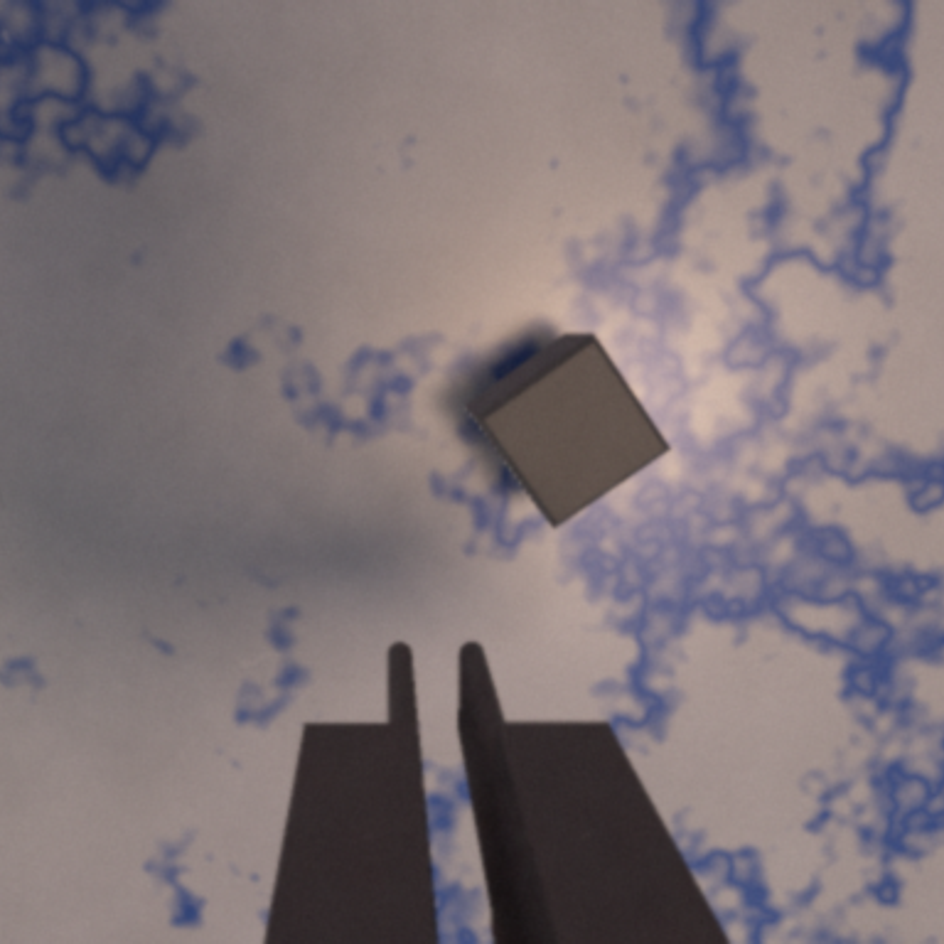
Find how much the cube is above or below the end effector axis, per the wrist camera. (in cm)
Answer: Up 4.3 centimeters
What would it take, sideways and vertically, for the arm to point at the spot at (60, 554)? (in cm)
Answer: Left 9.5 centimeters, up 0.4 centimeters
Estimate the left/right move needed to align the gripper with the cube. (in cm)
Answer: Right 3.1 centimeters
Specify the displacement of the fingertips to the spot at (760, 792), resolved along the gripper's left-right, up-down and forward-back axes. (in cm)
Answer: Right 9.7 centimeters, down 6.5 centimeters, forward 6.1 centimeters
